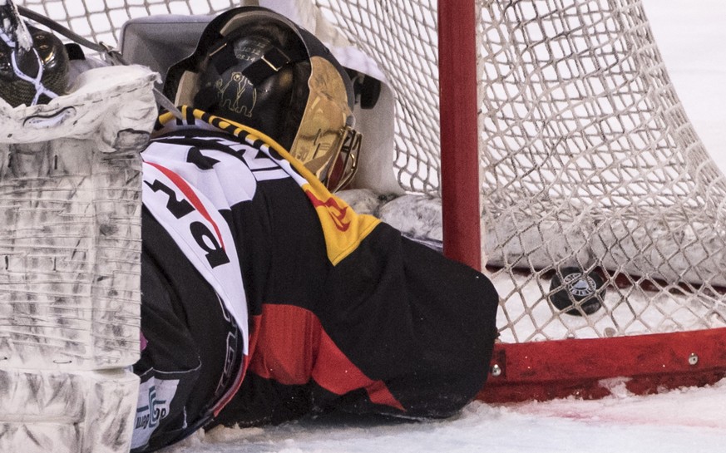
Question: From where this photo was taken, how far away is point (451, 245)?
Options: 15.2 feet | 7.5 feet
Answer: 7.5 feet

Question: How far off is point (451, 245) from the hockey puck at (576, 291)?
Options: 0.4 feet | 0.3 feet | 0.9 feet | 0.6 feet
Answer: 0.9 feet

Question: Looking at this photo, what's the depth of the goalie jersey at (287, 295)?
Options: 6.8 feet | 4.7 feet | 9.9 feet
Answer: 6.8 feet

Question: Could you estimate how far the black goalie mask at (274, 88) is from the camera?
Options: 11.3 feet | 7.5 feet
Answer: 7.5 feet

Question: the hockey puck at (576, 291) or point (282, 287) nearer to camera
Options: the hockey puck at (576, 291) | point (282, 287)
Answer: point (282, 287)

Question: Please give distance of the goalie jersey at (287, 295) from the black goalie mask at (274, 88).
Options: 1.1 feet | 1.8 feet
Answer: 1.1 feet

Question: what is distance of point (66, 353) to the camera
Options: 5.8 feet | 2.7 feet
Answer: 5.8 feet

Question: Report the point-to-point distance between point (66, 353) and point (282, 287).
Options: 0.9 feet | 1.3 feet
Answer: 1.3 feet

